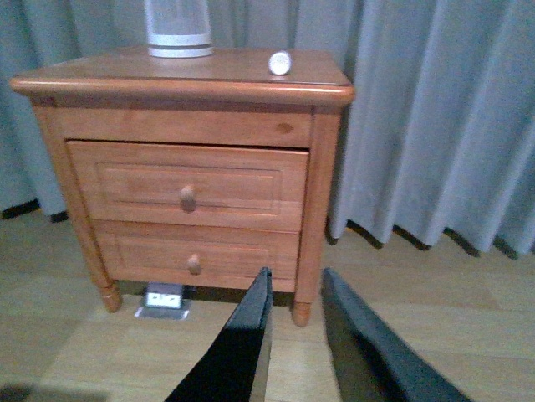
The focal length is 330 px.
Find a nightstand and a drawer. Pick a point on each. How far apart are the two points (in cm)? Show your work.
Nightstand: at (192, 163), depth ≈ 52.6 cm
Drawer: at (182, 184), depth ≈ 54.8 cm
Difference across the image ≈ 3.8 cm
Depth difference = 54.8 − 52.6 = 2.2 cm
Distance = √(difference across the image² + depth difference²) = √(3.8² + 2.2²) = 4.4 cm
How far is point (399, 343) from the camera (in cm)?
6.9
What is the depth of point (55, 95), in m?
0.482
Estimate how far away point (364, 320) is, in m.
0.078
